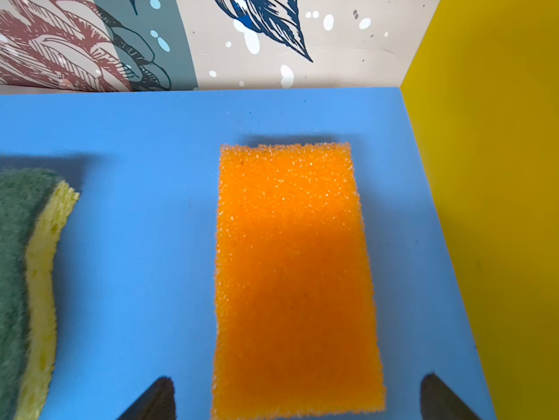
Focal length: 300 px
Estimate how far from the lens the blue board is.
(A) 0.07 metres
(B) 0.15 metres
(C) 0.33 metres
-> B
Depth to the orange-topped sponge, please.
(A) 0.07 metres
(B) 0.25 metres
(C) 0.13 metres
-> C
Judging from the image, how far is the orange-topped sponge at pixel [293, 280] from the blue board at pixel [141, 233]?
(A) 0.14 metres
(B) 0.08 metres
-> B
